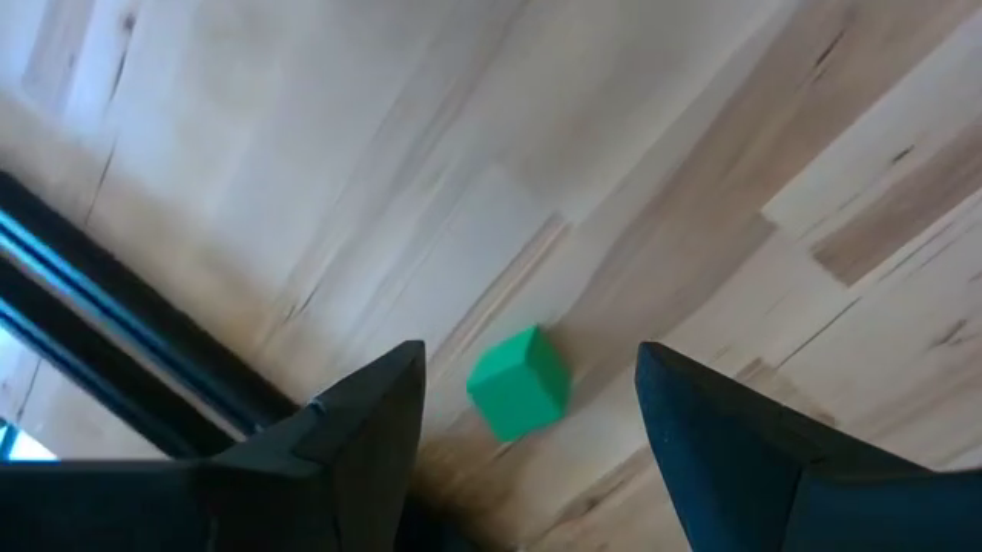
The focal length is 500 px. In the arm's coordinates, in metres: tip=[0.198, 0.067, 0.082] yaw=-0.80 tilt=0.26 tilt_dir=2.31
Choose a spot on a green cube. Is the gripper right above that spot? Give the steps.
Green cube: at (519, 382)
Going straight down, the gripper lands at: (584, 246)
Gap right in the image ≈ -0.020 m
Gap up in the image ≈ -0.049 m
Image right, in the arm's axes = (cos(yaw), sin(yaw)) = (cos(-0.80), sin(-0.80)) = (0.697, -0.717)
Image up, in the arm's axes = (-sin(yaw), cos(yaw)) = (0.717, 0.697)
Move = gap right × image right + gap up × image up = -0.020 × (0.697, -0.717) + (-0.049) × (0.717, 0.697) = (-0.049, -0.020) m
New position = tip + move = (0.198, 0.067) + (-0.049, -0.020) = (0.149, 0.047) m
Length of the move = √((-0.049)² + (-0.020)²) = 0.053 m
Lined up (within 0.02 m)? 0.053 ≥ 0.02, so no
